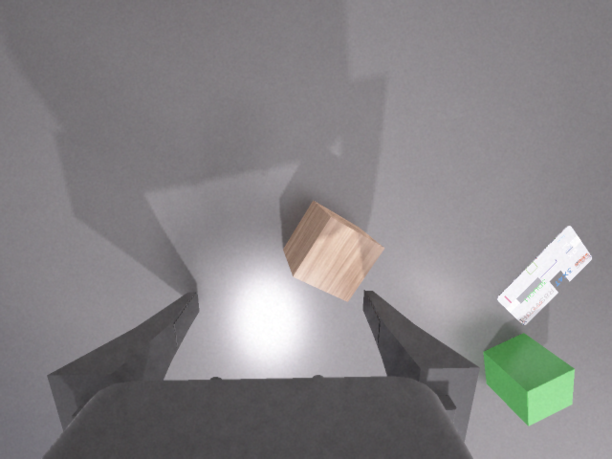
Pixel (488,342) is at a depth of 0.265 m.
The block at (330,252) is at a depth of 0.154 m.
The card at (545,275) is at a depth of 0.252 m.
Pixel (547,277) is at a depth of 0.253 m.
